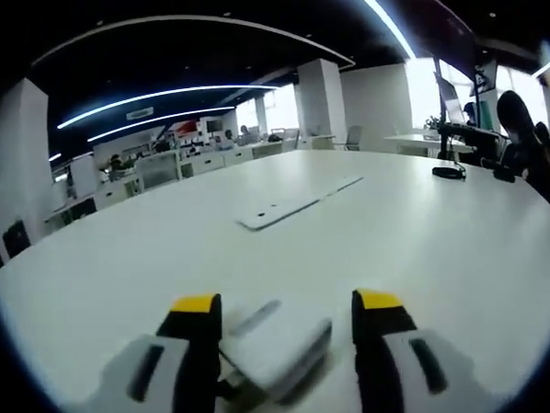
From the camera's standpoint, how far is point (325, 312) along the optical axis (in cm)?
11.6

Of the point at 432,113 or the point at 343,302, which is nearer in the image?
the point at 343,302

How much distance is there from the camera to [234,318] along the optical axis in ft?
0.395

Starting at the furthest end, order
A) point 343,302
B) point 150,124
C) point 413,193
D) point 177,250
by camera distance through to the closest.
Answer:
1. point 150,124
2. point 413,193
3. point 177,250
4. point 343,302

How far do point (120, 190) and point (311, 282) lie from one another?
6.867 ft

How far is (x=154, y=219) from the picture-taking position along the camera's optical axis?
34.2cm

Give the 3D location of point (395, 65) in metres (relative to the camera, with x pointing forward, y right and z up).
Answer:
(2.999, 2.835, 3.351)

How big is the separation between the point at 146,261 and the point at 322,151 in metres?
0.906

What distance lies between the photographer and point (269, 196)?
365mm

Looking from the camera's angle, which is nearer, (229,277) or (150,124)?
(229,277)

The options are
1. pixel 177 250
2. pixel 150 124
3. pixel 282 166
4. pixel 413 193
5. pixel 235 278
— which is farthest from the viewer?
pixel 150 124

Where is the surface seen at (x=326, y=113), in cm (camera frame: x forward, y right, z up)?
(369.3, 107.4, 198.0)

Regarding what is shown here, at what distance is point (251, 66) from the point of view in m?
3.694

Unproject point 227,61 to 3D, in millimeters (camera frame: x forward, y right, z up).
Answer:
(3169, -1040, 3064)

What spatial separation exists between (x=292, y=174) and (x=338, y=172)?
0.127 m

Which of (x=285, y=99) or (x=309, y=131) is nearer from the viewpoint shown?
(x=309, y=131)

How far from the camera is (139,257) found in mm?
211

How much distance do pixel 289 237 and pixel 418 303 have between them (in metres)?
0.153

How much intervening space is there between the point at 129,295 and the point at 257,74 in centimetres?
543.9

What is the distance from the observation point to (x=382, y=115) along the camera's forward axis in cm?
380.5

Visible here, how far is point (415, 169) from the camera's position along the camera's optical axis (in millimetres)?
431

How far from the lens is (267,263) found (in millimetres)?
180

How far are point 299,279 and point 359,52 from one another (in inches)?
200.02
